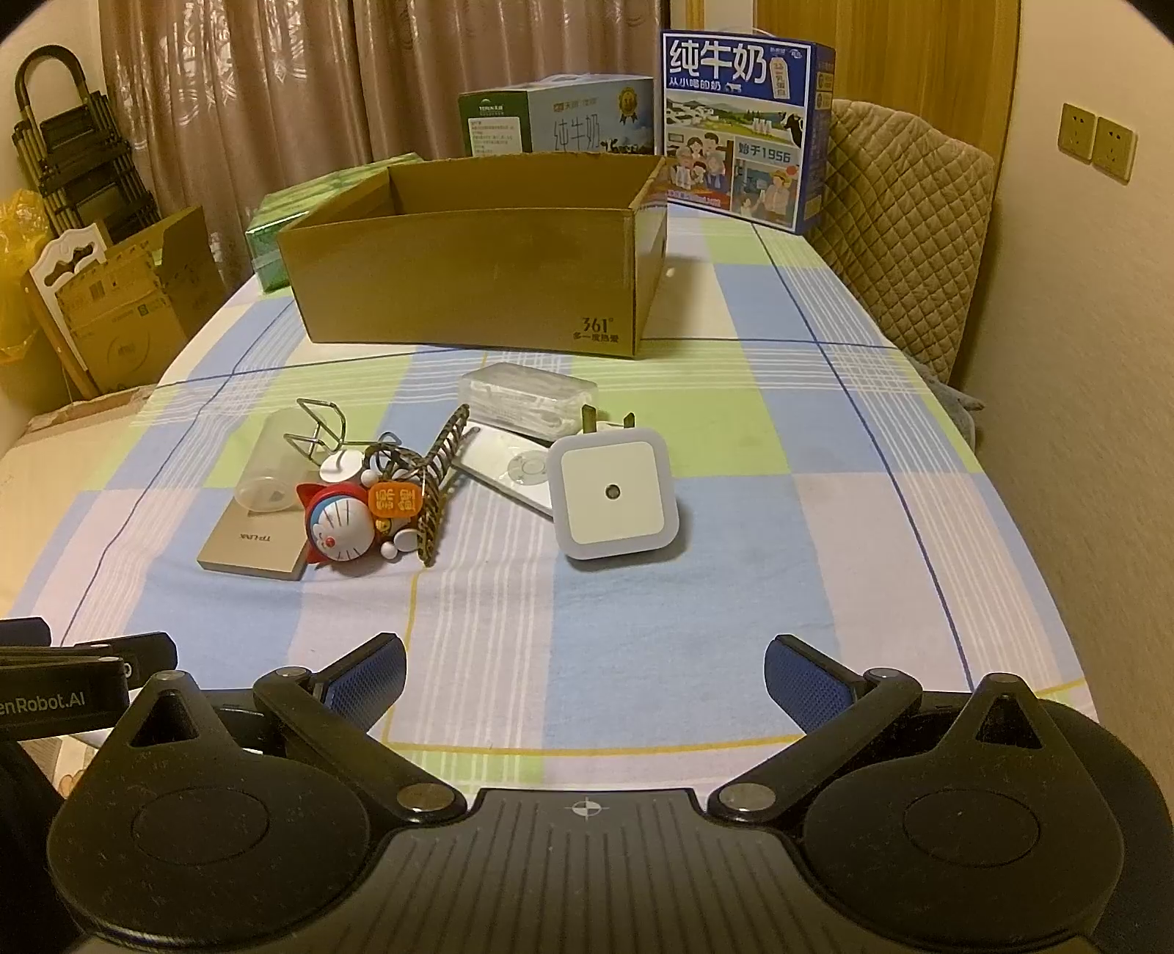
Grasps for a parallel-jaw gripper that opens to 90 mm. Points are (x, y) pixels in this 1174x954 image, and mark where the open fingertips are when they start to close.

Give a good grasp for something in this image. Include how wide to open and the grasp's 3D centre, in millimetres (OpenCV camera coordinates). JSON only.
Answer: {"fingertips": [[536, 525], [687, 490]], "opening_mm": 84, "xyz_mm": [15, -1, 291]}

